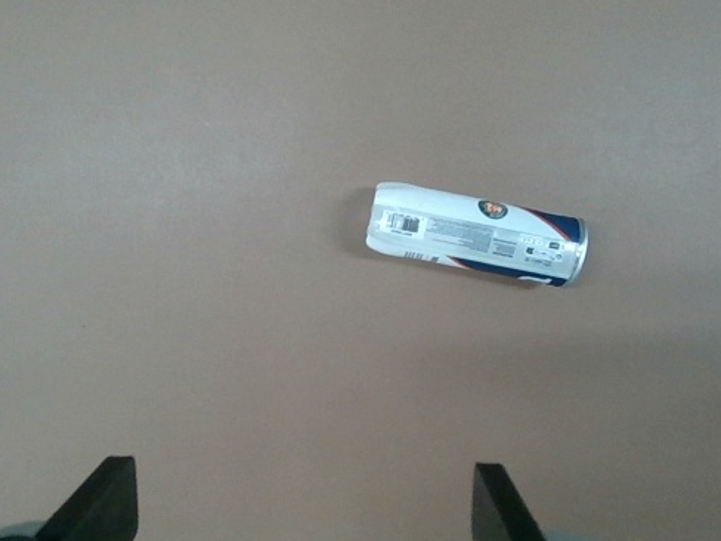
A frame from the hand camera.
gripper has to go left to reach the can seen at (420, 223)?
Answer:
No.
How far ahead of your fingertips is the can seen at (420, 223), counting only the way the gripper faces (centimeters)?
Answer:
40.5 cm.
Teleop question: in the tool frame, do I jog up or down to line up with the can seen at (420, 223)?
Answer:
Up.
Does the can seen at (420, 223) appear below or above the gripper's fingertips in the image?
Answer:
Above.
